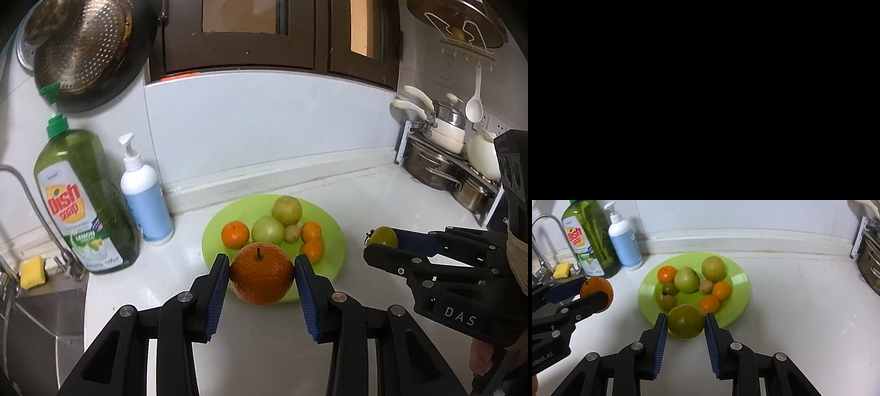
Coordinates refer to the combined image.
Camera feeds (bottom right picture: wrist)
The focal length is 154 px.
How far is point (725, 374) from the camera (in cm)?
6.2
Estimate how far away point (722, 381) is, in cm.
17.3
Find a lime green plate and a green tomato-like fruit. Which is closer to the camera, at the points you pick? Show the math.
Lime green plate: pixel (741, 279), depth ≈ 29.5 cm
Green tomato-like fruit: pixel (686, 321), depth ≈ 10.7 cm
Depths: 10.7 < 29.5
Closer: green tomato-like fruit
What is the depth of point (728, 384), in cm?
16.8
